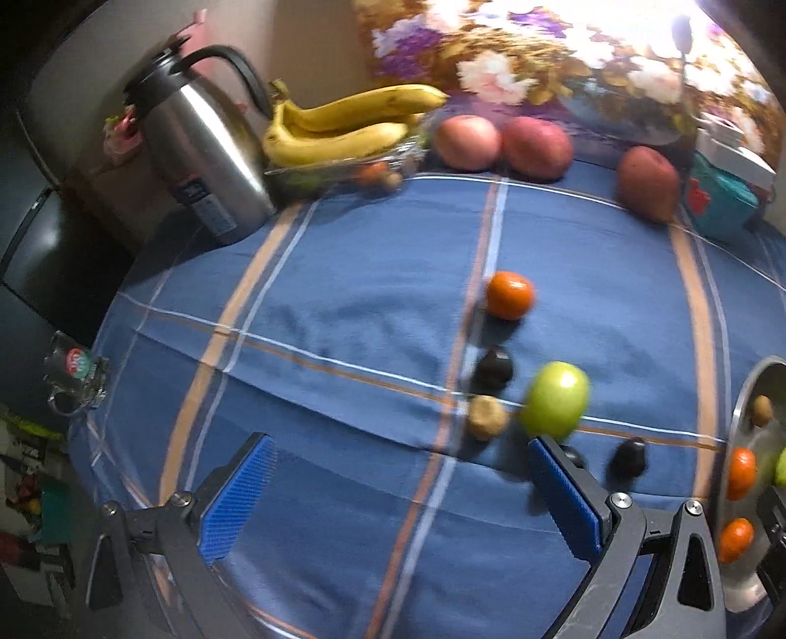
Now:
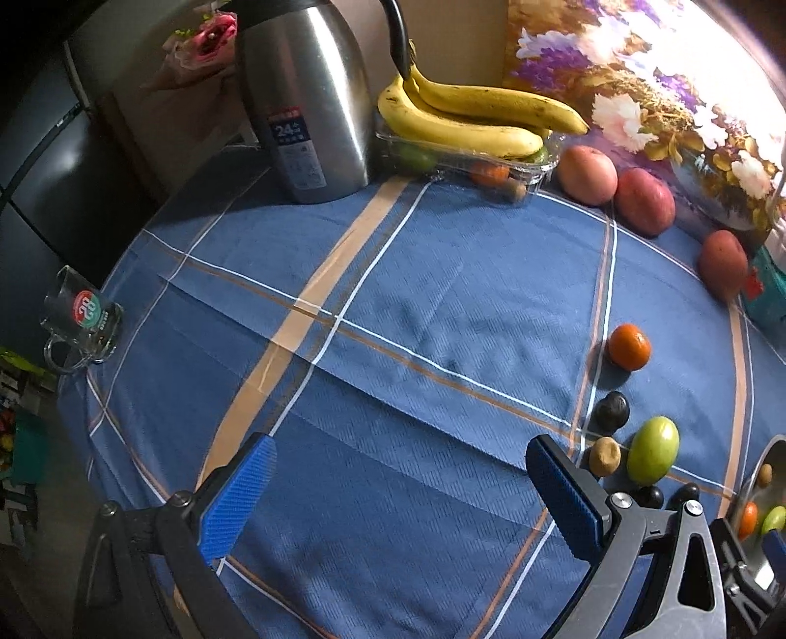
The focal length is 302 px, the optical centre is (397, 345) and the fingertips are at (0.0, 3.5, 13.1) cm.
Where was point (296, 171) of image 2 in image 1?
[212, 220]
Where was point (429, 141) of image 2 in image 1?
[303, 164]
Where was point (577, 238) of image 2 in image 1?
[455, 205]
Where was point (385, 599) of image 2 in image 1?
[291, 573]
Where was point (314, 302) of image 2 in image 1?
[227, 324]
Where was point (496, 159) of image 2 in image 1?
[363, 159]
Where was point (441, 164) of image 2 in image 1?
[325, 179]
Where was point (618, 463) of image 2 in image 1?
[501, 422]
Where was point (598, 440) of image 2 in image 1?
[472, 400]
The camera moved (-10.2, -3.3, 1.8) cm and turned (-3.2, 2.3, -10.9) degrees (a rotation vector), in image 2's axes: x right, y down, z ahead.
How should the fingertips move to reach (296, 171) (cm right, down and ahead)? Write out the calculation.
Same point in image 1: (212, 220)
Lens distortion: too large to triangulate
Depth by eye ≈ 25.6 cm
Right of the camera ≈ -10.2 cm
Down from the camera ≈ -17.6 cm
Offset = (right, down, depth) − fingertips = (-10.2, -17.6, 25.6) − (0.0, 3.5, 13.1) = (-10.2, -21.1, 12.5) cm
Would the fingertips close on that exact spot? no
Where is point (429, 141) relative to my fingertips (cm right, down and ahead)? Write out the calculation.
Same point in image 1: (303, 164)
Lens distortion: too large to triangulate
Depth by eye ≈ 23.7 cm
Right of the camera ≈ 3.0 cm
Down from the camera ≈ -19.3 cm
Offset = (right, down, depth) − fingertips = (3.0, -19.3, 23.7) − (0.0, 3.5, 13.1) = (3.0, -22.8, 10.6) cm
Would the fingertips close on that exact spot? no
